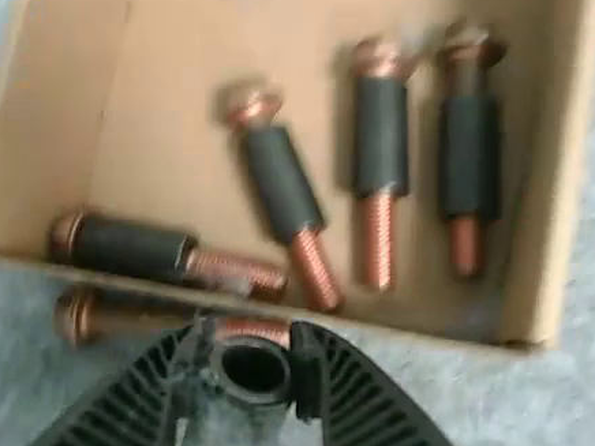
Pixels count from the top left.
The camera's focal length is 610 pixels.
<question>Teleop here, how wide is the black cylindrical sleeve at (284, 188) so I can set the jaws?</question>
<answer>1.5 centimetres wide.</answer>
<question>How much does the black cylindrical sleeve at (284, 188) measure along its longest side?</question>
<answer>Estimated 3.4 centimetres.</answer>
